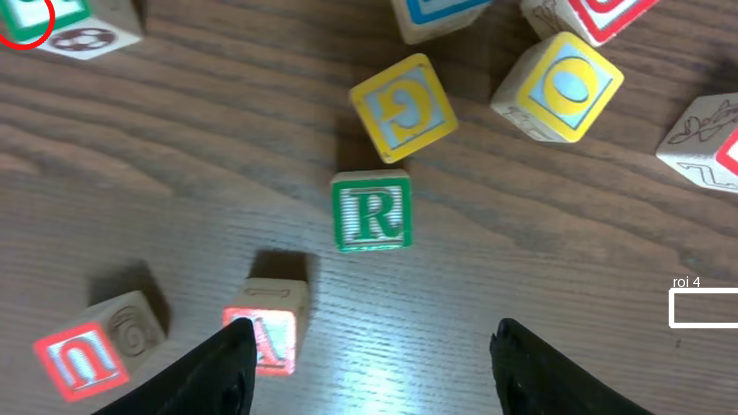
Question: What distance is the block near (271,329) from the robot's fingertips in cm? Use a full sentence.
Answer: The block near (271,329) is located 7.0 cm from the end effector's fingertips.

